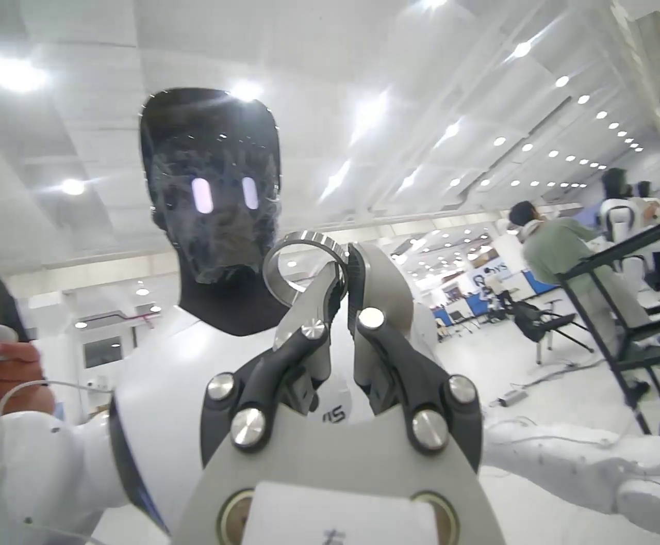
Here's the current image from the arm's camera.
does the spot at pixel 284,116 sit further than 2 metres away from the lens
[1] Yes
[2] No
[1]
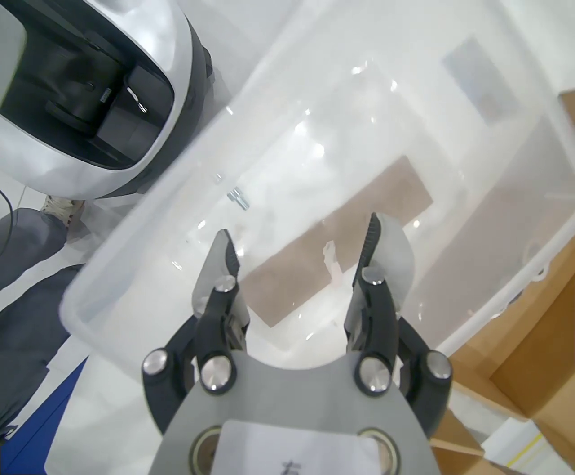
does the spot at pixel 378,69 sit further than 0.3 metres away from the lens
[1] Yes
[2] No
[2]
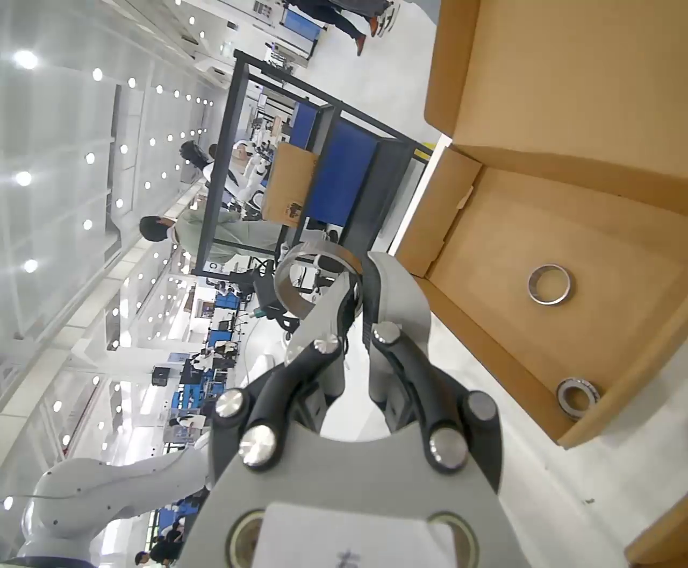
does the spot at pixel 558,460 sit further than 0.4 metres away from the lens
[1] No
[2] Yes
[1]
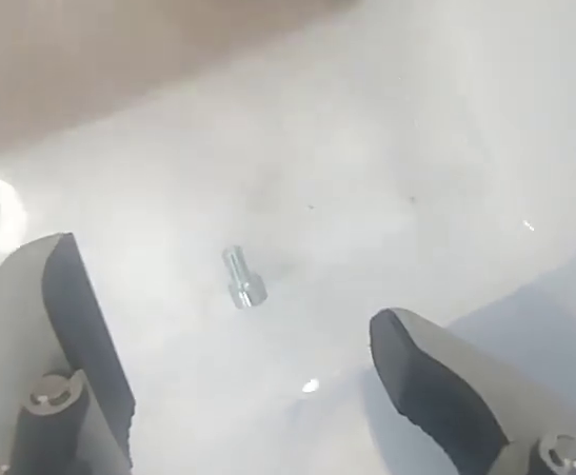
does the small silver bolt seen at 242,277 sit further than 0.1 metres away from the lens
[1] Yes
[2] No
[1]
